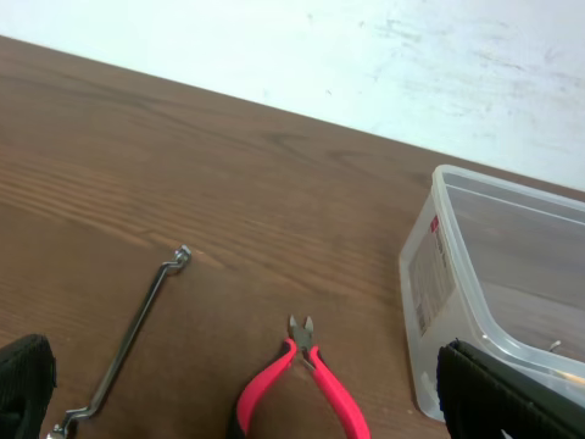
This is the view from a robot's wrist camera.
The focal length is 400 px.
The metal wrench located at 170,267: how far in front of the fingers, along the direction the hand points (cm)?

19.5

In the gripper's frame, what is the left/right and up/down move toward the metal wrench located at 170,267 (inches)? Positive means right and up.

-2.4, -3.9

